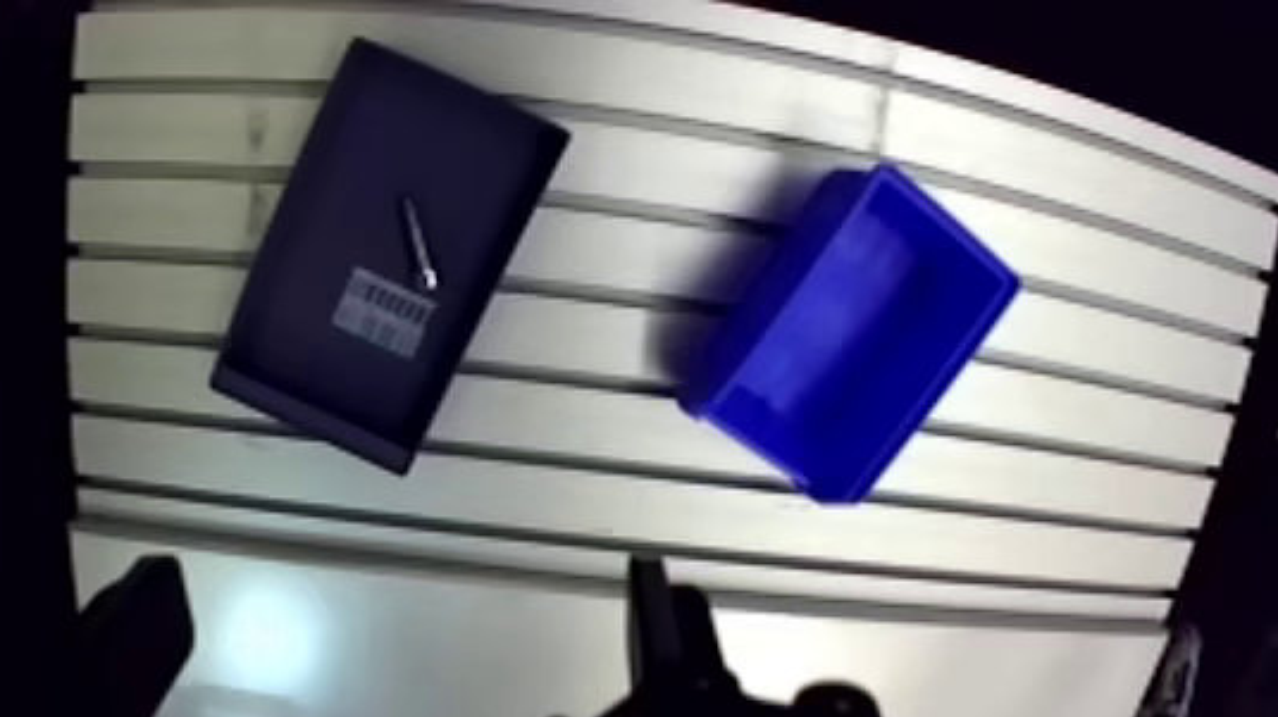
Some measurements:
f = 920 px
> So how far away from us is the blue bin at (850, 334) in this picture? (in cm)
51.2
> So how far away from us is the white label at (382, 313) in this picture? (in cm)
49.6
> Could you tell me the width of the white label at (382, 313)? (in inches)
2.0
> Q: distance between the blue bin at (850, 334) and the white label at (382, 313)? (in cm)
26.8
